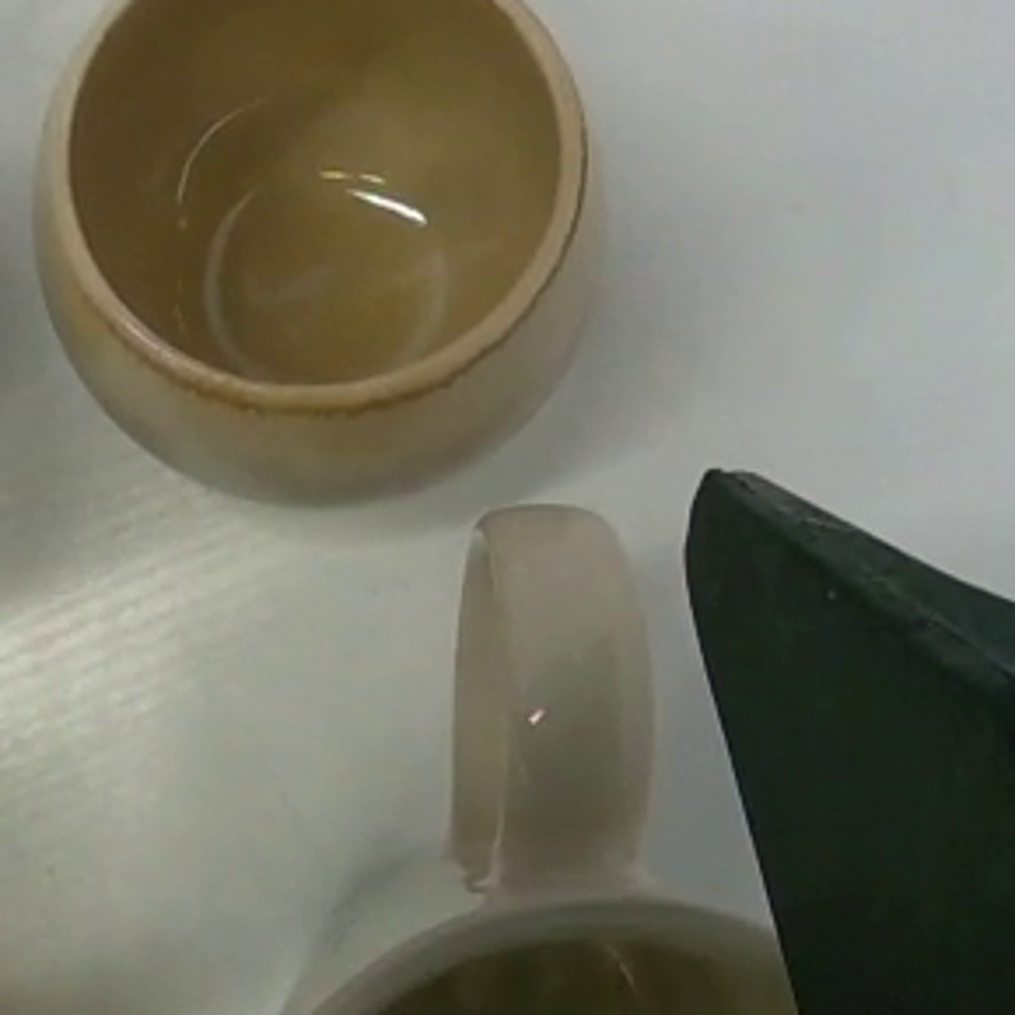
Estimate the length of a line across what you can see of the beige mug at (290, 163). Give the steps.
Physical size ≈ 9.1 cm
Edges: (63, 83), (594, 271)
Size in the image = √((594 − 63)² + (271 − 83)²) = 563 px
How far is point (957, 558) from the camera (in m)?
0.29
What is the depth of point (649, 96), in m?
0.31
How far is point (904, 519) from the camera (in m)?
0.29
